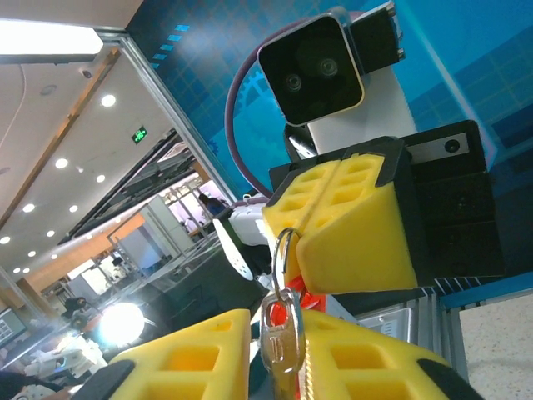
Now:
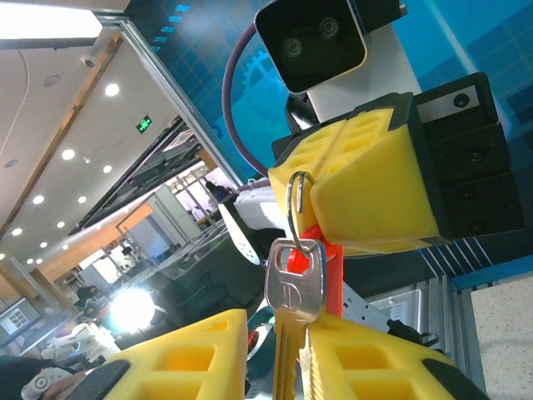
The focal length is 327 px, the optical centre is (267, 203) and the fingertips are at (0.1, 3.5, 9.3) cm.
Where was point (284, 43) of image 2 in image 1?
[285, 78]
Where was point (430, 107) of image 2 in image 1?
[422, 149]
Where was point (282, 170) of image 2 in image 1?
[274, 212]
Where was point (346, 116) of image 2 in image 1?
[341, 155]
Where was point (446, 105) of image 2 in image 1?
[438, 148]
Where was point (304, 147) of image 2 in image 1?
[297, 187]
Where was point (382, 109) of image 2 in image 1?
[374, 155]
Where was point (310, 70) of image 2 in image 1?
[309, 105]
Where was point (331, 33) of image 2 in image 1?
[331, 73]
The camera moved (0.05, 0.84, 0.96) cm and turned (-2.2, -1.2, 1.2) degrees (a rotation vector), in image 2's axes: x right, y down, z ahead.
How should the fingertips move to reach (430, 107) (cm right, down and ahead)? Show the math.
Match in image 1: (422, 149)
Lens distortion: small
With the camera's turn undone = (422, 149) rotated by (2.2, 1.2, -1.2) degrees = (430, 132)
Parallax in y = 132 − 107 = 25 px
Pixels from centre = 132 − 203 = -71 px
Depth = (focal length × move down − pixels from centre × move ahead) ÷ parallax = (327 × 0.84 − (-71) × 0.96) ÷ 25 = (274.68 − (-68.16)) ÷ 25 = 342.84 ÷ 25 = 13.7 cm
Right of the camera = (x − centre x) × depth ÷ focal length = (430 − 267) × 13.7 ÷ 327 = 6.8 cm
Down from the camera = (y − centre y) × depth ÷ focal length = (107 − 203) × 13.7 ÷ 327 = -4.0 cm
From the fingertips = (right, down, depth) − fingertips = (6.8, -4.0, 13.7) − (0.1, 3.5, 9.3) = (6.7, -7.5, 4.4) cm
Between the fingers? no
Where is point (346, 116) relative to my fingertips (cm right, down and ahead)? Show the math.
Match in image 1: (341, 155)
Lens distortion: small
With the camera's turn undone = (341, 155) rotated by (2.2, 1.2, -1.2) degrees = (348, 140)
Parallax in y = 140 − 116 = 24 px
Pixels from centre = 140 − 203 = -63 px
Depth = (focal length × move down − pixels from centre × move ahead) ÷ parallax = (327 × 0.84 − (-63) × 0.96) ÷ 24 = (274.68 − (-60.48)) ÷ 24 = 335.16 ÷ 24 = 14.0 cm
Right of the camera = (x − centre x) × depth ÷ focal length = (346 − 267) × 14.0 ÷ 327 = 3.4 cm
Down from the camera = (y − centre y) × depth ÷ focal length = (116 − 203) × 14.0 ÷ 327 = -3.7 cm
From the fingertips = (right, down, depth) − fingertips = (3.4, -3.7, 14.0) − (0.1, 3.5, 9.3) = (3.3, -7.2, 4.7) cm
Between the fingers? no
